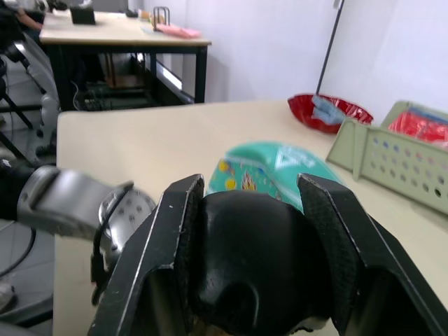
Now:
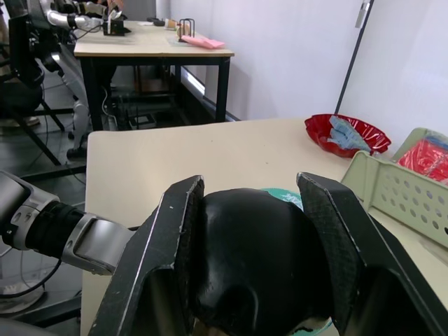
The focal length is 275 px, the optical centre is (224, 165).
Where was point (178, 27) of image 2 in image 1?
[152, 17]
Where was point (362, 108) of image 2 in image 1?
[342, 89]
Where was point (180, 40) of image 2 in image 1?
[154, 29]
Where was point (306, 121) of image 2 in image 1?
[289, 100]
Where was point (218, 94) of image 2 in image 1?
[196, 83]
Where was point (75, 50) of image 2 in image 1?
[42, 36]
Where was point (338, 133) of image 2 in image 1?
[321, 111]
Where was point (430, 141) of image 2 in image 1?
[413, 113]
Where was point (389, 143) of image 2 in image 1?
[372, 119]
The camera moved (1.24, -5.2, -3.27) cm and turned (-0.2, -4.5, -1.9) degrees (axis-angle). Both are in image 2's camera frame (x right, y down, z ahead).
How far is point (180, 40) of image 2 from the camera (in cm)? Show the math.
Match in image 1: (154, 29)
Lens distortion: small
With the camera's turn undone = (154, 29) rotated by (0.2, 4.5, 1.9) degrees = (181, 28)
Shift in y = 28 − 40 = -12 px
Pixels from centre = 28 − 165 = -137 px
Depth = (focal length × move down − pixels from centre × move ahead) ÷ shift = (275 × (-5.2) − (-137) × (-3.27)) ÷ (-12) = (-1430 − 447.99) ÷ (-12) = -1877.99 ÷ (-12) = 156.5 cm
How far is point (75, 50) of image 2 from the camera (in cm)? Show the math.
Match in image 1: (42, 36)
Lens distortion: small
With the camera's turn undone = (42, 36) rotated by (0.2, 4.5, 1.9) degrees = (75, 35)
Shift in y = 35 − 50 = -15 px
Pixels from centre = 35 − 165 = -130 px
Depth = (focal length × move down − pixels from centre × move ahead) ÷ shift = (275 × (-5.2) − (-130) × (-3.27)) ÷ (-15) = (-1430 − 425.1) ÷ (-15) = -1855.1 ÷ (-15) = 123.7 cm
